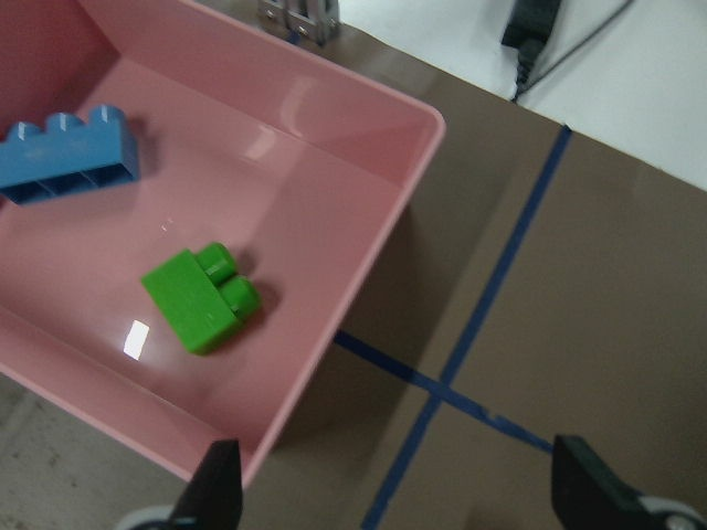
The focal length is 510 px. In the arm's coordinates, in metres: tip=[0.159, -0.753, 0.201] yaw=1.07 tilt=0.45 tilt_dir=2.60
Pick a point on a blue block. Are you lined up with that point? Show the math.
Blue block: at (77, 157)
Where the gripper would land: (373, 449)
Offset right in the image ~ -0.205 m
Offset up in the image ~ 0.198 m
Image right, in the arm's axes = (cos(yaw), sin(yaw)) = (cos(1.07), sin(1.07)) = (0.480, 0.877)
Image up, in the arm's axes = (-sin(yaw), cos(yaw)) = (-0.877, 0.480)
Move = offset right * image right + offset up * image up = -0.205 * (0.480, 0.877) + 0.198 * (-0.877, 0.480) = (-0.272, -0.085) m
Target = tip + move = (0.159, -0.753) + (-0.272, -0.085) = (-0.113, -0.838) m
Length of the move = sqrt((-0.272)**2 + (-0.085)**2) = 0.285 m
Lined up (within 0.02 m)? 0.285 >= 0.02, so no
